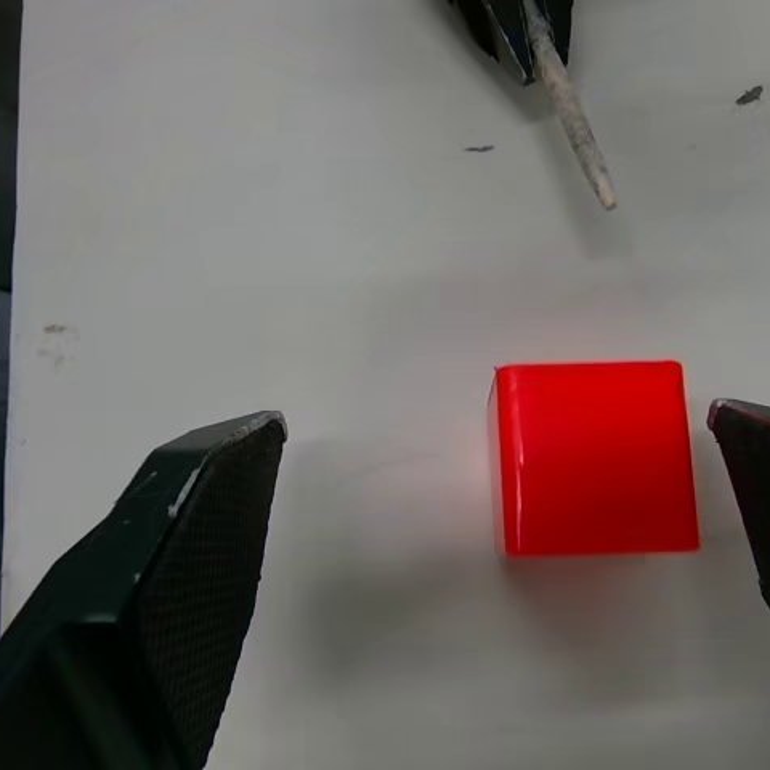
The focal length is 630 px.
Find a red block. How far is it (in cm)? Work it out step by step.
Pixel: (591, 456)
Edges: (589, 364), (597, 554)
Apparent size = √((597 − 589)² + (554 − 364)²) = 190 px
Real size ≈ 2.7 cm
Depth = focal length × real size ÷ apparent size = 630 × 2.7 ÷ 190 = 9.0 cm
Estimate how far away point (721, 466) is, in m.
0.11
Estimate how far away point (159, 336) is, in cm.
12.6
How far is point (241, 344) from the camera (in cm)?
12.4
